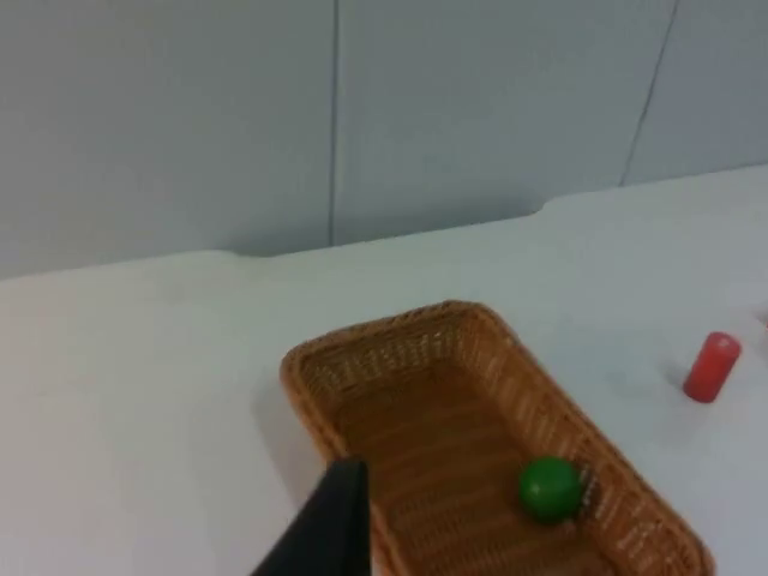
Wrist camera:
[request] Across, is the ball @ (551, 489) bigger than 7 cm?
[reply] no
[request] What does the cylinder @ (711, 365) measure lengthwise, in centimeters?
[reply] 6.8
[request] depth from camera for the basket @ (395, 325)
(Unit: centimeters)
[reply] 61.8
